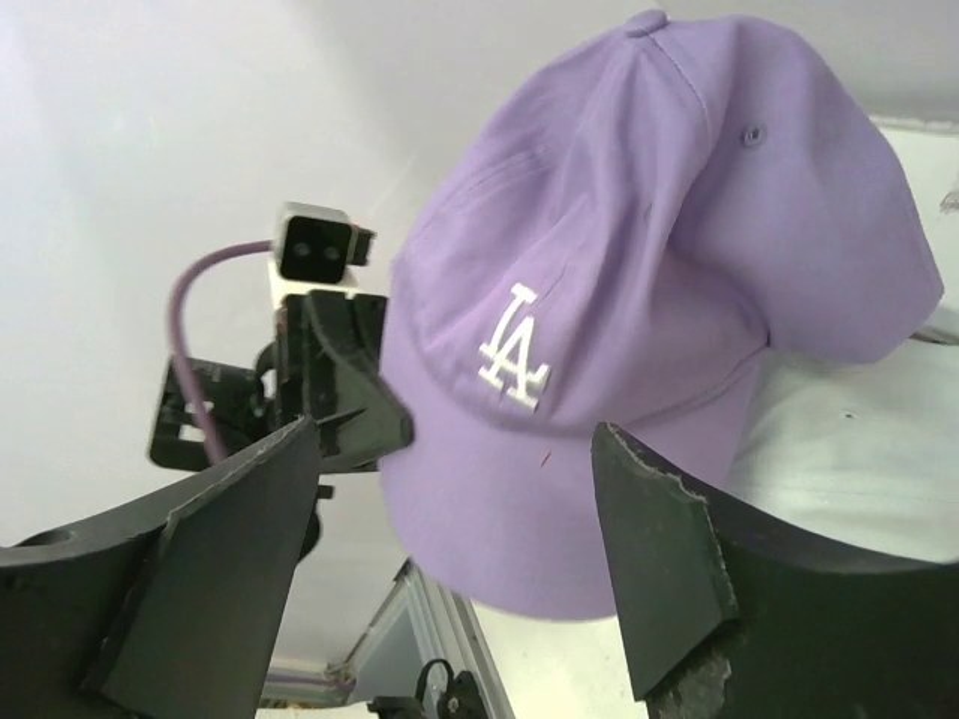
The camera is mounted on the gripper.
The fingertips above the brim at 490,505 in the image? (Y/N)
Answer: Y.
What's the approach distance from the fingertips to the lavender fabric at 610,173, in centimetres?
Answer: The along-axis distance from the fingertips to the lavender fabric at 610,173 works out to 7.4 centimetres.
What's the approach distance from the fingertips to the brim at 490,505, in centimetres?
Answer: The along-axis distance from the fingertips to the brim at 490,505 works out to 1.7 centimetres.
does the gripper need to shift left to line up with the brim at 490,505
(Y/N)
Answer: N
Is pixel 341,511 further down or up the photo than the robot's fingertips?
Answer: Pixel 341,511 is further down in the photo.
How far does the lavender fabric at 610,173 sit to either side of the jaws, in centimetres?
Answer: The TCP must translate sideways to align with the lavender fabric at 610,173, by 4.5 centimetres to the right.
